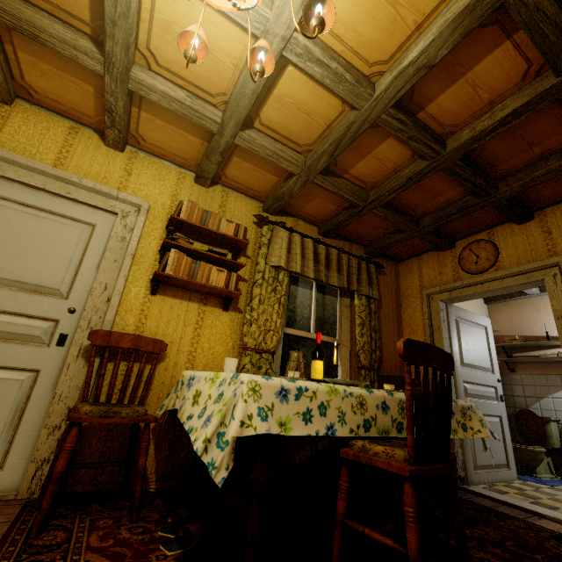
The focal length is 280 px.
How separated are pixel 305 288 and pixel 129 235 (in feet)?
6.55

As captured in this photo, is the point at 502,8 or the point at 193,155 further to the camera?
the point at 193,155

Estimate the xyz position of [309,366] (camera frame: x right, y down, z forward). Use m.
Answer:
(0.33, 0.99, 3.24)

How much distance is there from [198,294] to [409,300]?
3.08 metres

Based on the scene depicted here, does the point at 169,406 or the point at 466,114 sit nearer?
the point at 169,406

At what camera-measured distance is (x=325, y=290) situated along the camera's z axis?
3672mm

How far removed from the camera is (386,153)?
2578 millimetres

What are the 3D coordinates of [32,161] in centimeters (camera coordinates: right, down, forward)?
(-202, -97, 228)

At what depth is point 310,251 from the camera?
3.34 metres

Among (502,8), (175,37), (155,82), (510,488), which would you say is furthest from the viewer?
(510,488)

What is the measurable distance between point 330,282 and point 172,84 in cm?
243

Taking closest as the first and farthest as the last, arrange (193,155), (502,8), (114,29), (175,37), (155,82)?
(502,8), (114,29), (175,37), (155,82), (193,155)

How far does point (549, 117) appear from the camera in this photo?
212cm

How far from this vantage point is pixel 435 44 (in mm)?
1658

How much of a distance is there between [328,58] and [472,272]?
9.80 ft

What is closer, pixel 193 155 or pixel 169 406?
pixel 169 406

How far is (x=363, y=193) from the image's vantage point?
3041mm

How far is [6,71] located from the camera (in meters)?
2.18

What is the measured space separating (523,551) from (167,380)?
2.73m

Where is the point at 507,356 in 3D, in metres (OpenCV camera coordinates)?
(4.14, 1.37, 5.12)

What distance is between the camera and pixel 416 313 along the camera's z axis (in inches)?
158

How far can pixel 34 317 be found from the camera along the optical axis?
2.12 metres

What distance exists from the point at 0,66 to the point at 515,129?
13.1 feet
